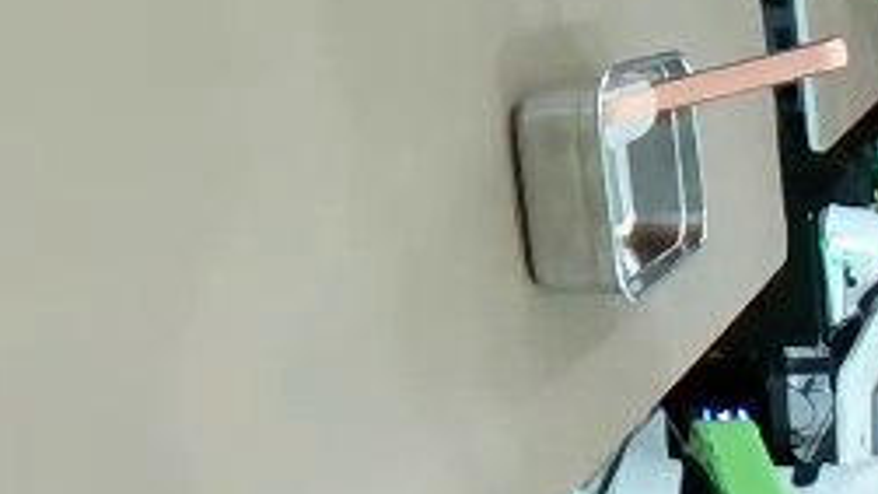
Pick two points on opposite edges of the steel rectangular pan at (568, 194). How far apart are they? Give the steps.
Real size: about 11.3 cm
Opposite edges: (598, 78), (622, 294)
Size in pixels = sqrt((622 - 598)^2 + (294 - 78)^2) = 217 px
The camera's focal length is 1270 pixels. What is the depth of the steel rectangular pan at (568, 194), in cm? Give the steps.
Depth = focal length * real size / size in pixels = 1270 * 11.3 / 217 = 66.1 cm
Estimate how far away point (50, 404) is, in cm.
37.6
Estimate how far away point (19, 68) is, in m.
0.378
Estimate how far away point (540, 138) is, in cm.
66.7
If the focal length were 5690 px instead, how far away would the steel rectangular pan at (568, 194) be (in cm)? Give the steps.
Depth = focal length * real size / size in pixels = 5690 * 11.3 / 217 = 296.3 cm
